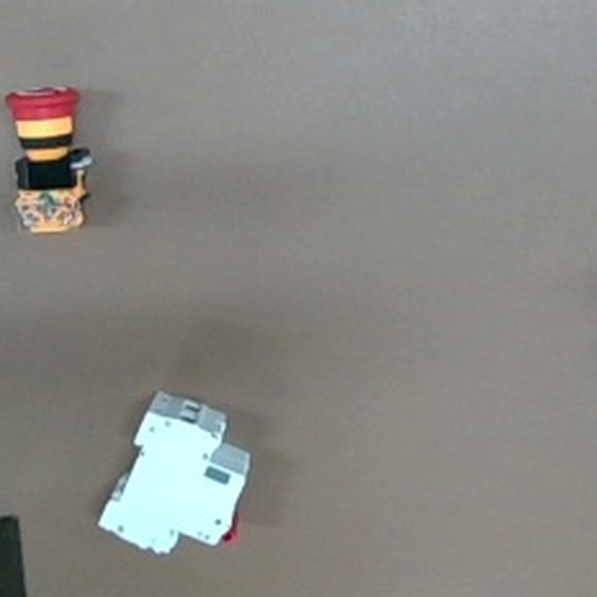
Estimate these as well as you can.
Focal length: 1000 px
est. length of the white breaker: 3.3 inches
the white breaker z distance from camera: 21.8 inches
estimated width of the white breaker: 2.3 inches
